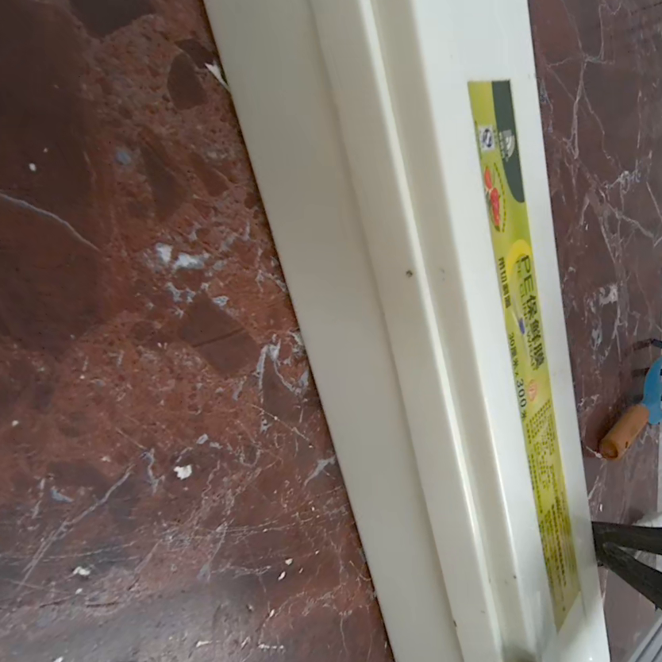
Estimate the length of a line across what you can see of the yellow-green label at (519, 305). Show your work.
Actual size: about 21.2 cm
Endpoints: (488, 82), (563, 620)
Size in pixels = sqrt((563 - 488)^2 + (620 - 82)^2) = 543 px
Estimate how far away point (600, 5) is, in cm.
47.6
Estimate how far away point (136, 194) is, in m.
0.179
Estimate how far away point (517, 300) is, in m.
0.198
